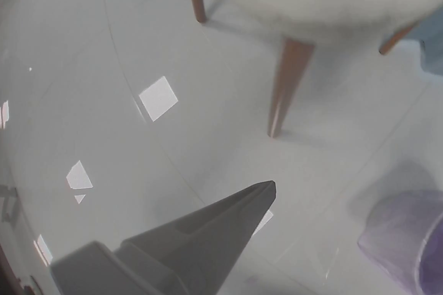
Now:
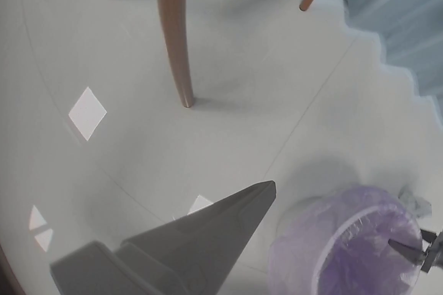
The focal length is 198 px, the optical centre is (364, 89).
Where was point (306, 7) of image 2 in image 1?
[385, 51]
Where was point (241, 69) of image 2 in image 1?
[323, 107]
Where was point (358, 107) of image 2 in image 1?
[424, 152]
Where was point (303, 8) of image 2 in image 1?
[382, 52]
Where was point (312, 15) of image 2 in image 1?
[390, 59]
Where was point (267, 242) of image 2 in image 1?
[318, 262]
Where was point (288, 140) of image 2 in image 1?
[356, 177]
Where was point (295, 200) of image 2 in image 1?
[351, 231]
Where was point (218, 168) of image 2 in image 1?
[290, 192]
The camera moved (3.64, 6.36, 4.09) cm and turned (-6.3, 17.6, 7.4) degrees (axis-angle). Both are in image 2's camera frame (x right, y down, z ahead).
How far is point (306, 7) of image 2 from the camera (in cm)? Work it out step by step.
Same point in image 1: (385, 51)
Lens distortion: too large to triangulate
Depth ≈ 57.3 cm
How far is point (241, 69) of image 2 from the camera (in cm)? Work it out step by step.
Same point in image 1: (323, 107)
Lens distortion: too large to triangulate
Depth ≈ 42.4 cm
